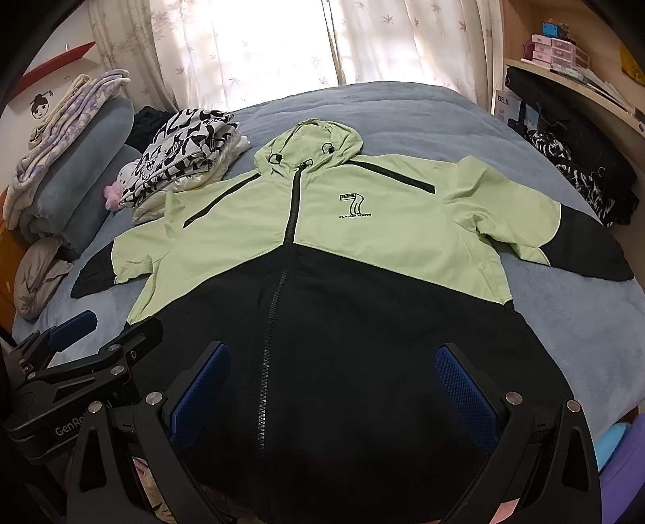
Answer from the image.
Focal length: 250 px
The z-distance from the camera to the point at [386, 63] is 105 centimetres.
The point at [209, 95] has a depth from the camera of 127 centimetres.
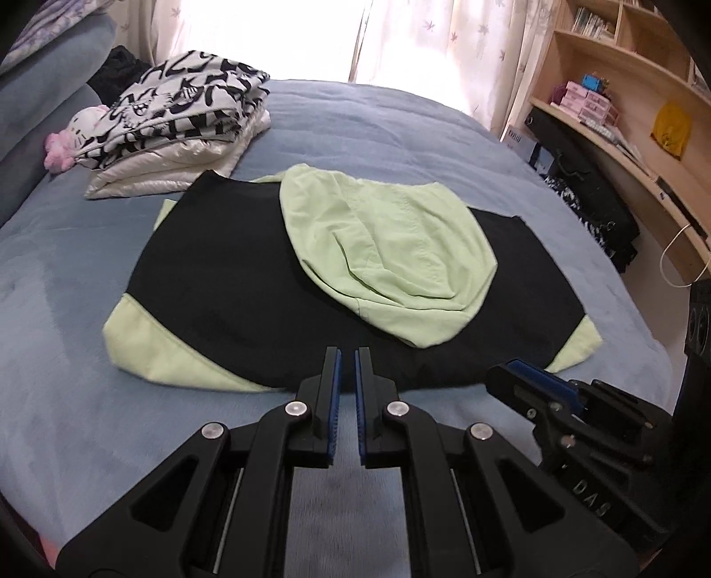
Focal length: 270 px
The z-distance from the camera to the point at [240, 116] is 34 centimetres.
The point at [155, 389] has a depth from the camera of 17 centimetres.
